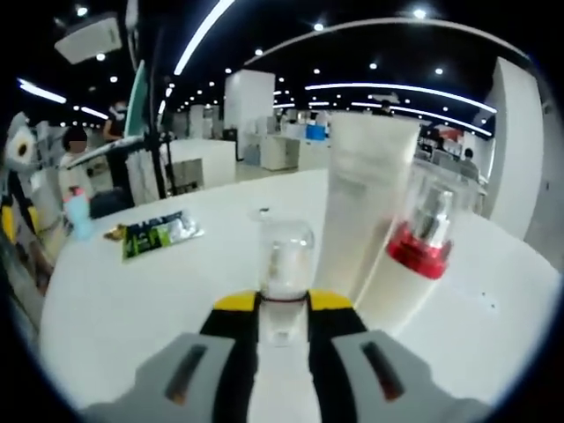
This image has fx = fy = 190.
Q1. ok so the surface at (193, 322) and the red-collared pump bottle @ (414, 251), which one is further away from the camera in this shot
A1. In terms of distance to the camera, between the surface at (193, 322) and the red-collared pump bottle @ (414, 251) the larger belongs to the surface at (193, 322).

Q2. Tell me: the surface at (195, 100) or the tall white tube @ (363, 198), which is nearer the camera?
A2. Checking the surface at (195, 100) against the tall white tube @ (363, 198), the one with less depth is the tall white tube @ (363, 198).

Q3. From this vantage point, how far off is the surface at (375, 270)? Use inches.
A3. From the lens, the surface at (375, 270) is about 3.6 inches away.

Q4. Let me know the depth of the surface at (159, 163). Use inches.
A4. Along the camera's viewing axis, the surface at (159, 163) is 23.5 inches out.

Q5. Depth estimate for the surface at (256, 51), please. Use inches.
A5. Seen from the camera, the surface at (256, 51) lies at a depth of 103.5 inches.

